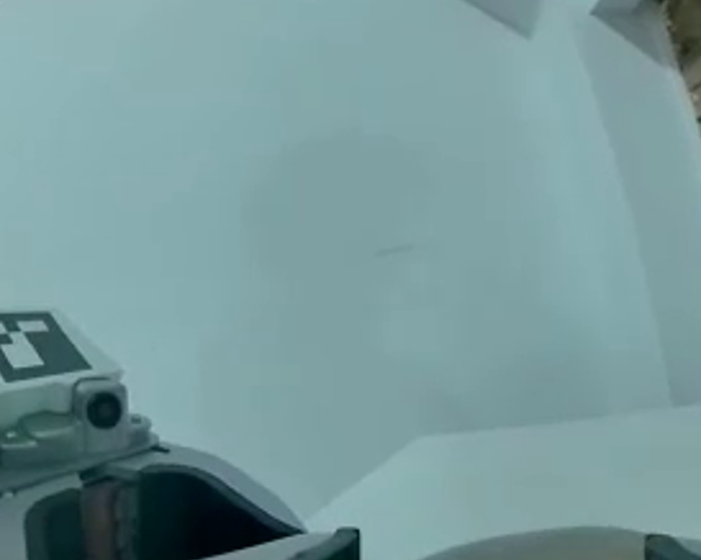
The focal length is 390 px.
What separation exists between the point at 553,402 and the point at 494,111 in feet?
1.924

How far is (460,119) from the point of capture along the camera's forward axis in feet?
2.372

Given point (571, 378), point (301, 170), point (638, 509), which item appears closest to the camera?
point (638, 509)

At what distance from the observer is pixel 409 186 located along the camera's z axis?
0.715 metres

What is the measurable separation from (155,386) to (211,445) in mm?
151

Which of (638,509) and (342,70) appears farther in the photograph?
(342,70)

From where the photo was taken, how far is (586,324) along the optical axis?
0.637 metres

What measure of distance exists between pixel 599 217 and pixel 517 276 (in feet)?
0.635

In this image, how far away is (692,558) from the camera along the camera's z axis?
47 mm

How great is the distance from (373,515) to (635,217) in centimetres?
59.7

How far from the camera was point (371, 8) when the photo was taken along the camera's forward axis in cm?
78.2

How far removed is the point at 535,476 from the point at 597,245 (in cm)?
50.5

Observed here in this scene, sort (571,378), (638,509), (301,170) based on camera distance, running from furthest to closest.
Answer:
(301,170) → (571,378) → (638,509)

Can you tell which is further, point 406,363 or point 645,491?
point 406,363

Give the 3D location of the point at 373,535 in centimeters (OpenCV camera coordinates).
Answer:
(0.8, 23.5, 32.0)

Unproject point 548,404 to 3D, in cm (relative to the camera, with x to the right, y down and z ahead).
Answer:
(35.8, 23.1, 62.7)

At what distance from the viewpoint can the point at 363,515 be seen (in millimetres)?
374

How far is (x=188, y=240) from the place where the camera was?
75.3 centimetres

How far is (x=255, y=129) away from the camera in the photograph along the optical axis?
767mm

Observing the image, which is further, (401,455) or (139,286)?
(139,286)

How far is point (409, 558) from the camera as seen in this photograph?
0.260 m

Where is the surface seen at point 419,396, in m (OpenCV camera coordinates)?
(0.116, 0.206, 0.660)

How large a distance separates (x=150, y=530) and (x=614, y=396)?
76.0 cm
